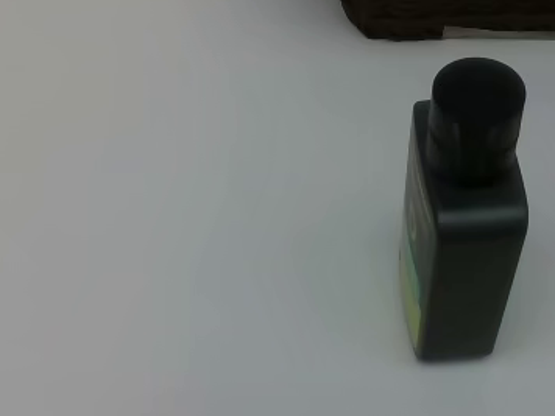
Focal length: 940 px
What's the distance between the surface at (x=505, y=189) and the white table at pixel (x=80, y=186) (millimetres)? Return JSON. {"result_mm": 231}
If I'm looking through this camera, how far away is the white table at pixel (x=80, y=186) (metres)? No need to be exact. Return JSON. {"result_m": 0.48}
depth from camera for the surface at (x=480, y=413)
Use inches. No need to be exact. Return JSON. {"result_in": 15}
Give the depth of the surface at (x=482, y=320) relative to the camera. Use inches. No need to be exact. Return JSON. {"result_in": 15}
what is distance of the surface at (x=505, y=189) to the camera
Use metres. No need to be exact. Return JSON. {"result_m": 0.33}
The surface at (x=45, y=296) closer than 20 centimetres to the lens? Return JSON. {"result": false}
